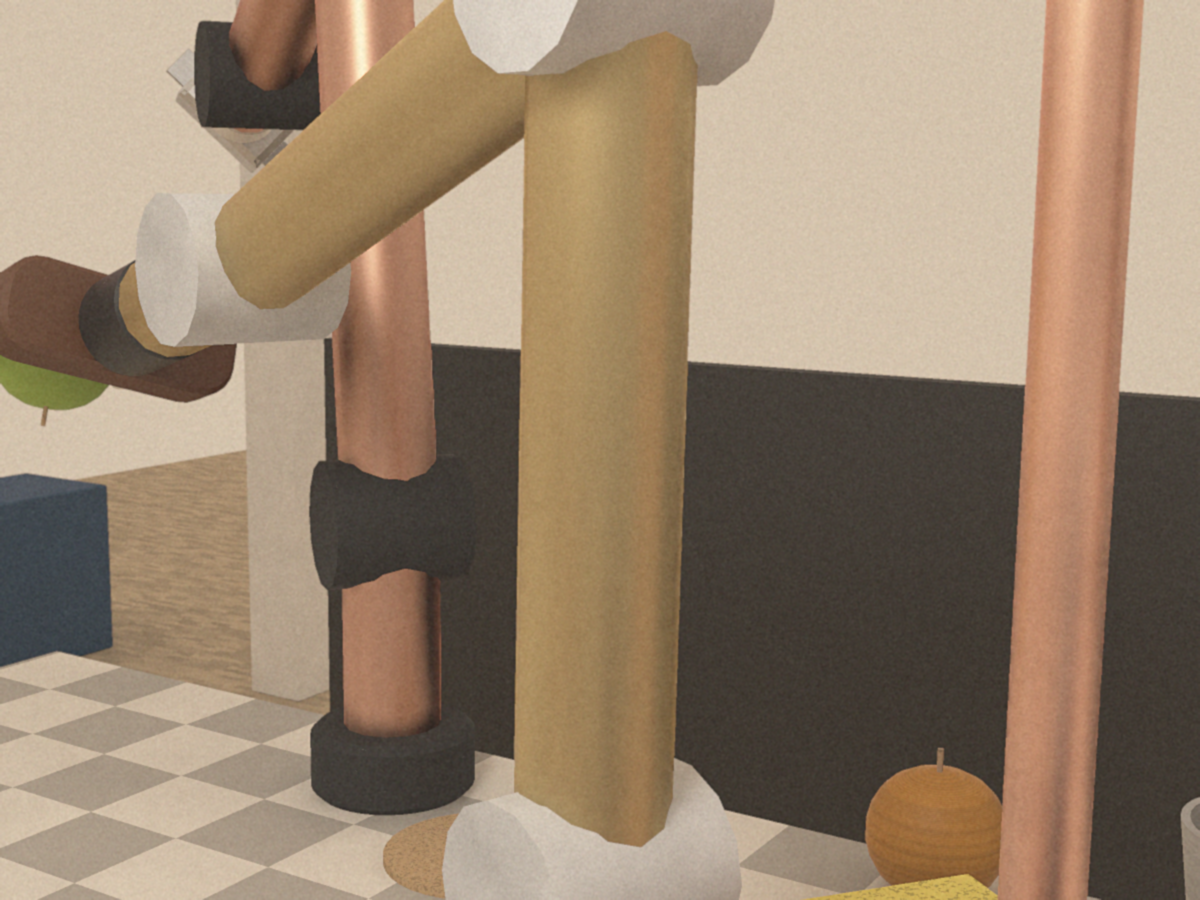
Prompt: Guess how far point (118, 595) is from the lens. Measure in inches.
Response: 161

Prompt: Guess how far point (399, 366) is from the lens. Measure in inches.
Response: 30

Prompt: Guess how far point (671, 71) is from the lens. Measure in inches.
Response: 16

Prompt: Guess how far point (339, 517) is from the lens. Measure in inches.
Response: 29

Prompt: Guess how far point (335, 281) is from the lens. Measure in inches.
Response: 25

